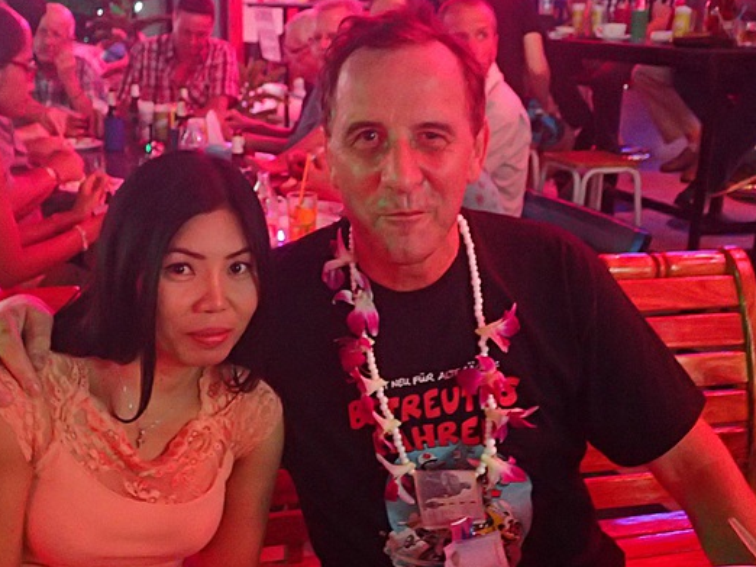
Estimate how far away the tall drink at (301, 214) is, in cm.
220.6
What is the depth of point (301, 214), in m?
2.171
